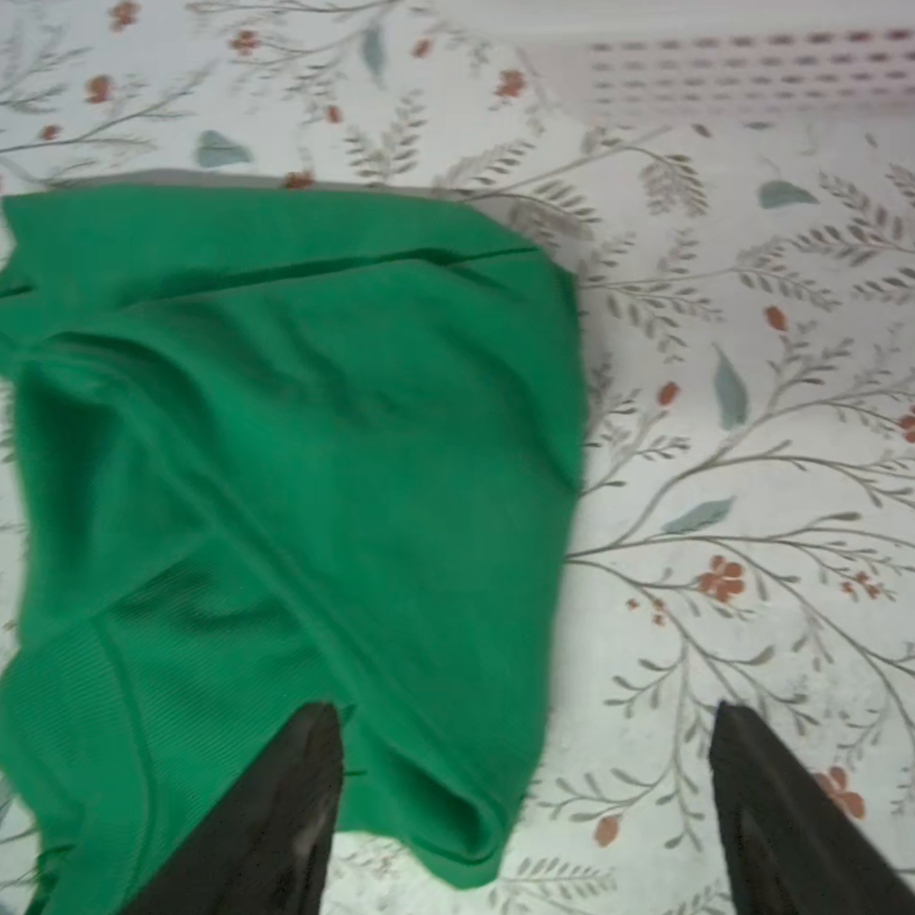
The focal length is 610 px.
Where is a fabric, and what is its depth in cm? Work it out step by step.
Position in the image: (295, 370)
Edge pixels: (26, 573), (567, 531)
Apparent span = √((567 - 26)² + (573 - 531)²) = 543 px
Physical span ≈ 19.1 cm
Depth = focal length × physical span / apparent span = 610 × 19.1 / 543 = 21.5 cm
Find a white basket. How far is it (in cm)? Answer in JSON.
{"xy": [655, 36], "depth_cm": 15.5}
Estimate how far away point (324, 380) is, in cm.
22.6
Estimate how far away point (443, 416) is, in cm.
22.2
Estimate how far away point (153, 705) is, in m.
0.21
